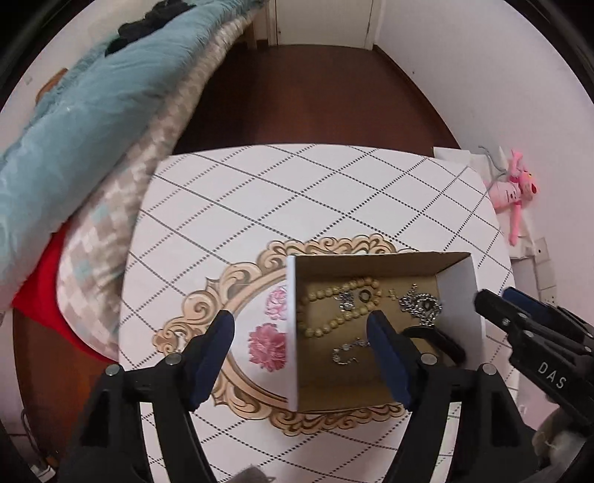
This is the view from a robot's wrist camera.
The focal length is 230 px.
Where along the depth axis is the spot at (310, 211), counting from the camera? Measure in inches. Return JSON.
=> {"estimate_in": 10.5}
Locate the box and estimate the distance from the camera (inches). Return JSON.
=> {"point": [458, 293], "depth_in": 7.6}
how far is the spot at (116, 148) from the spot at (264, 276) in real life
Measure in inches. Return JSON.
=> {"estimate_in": 12.7}
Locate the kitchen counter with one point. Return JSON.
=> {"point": null}
